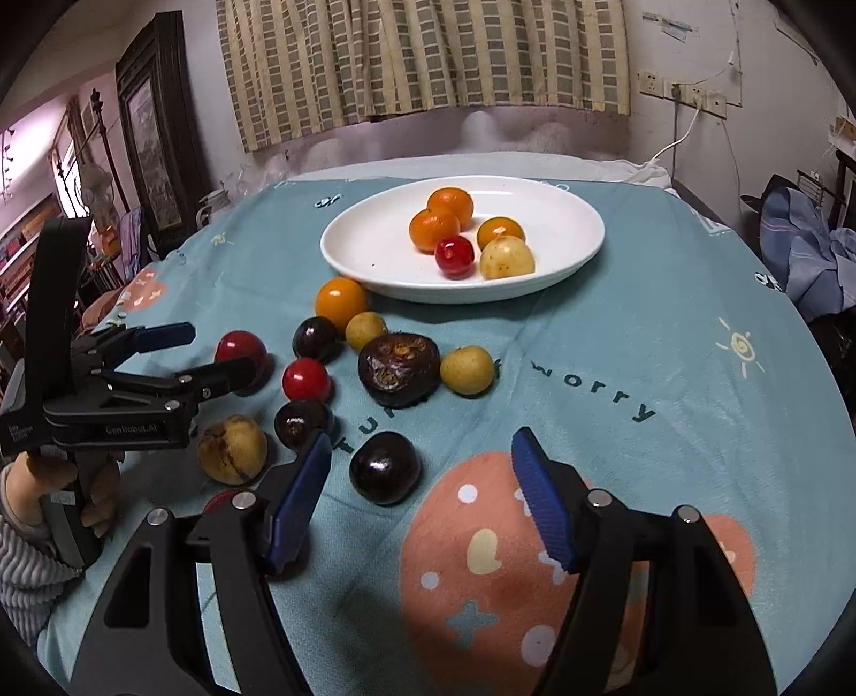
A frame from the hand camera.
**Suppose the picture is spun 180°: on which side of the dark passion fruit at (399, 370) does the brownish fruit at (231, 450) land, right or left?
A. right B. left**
A

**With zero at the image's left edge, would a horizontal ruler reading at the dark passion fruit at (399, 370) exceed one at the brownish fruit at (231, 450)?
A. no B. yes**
B

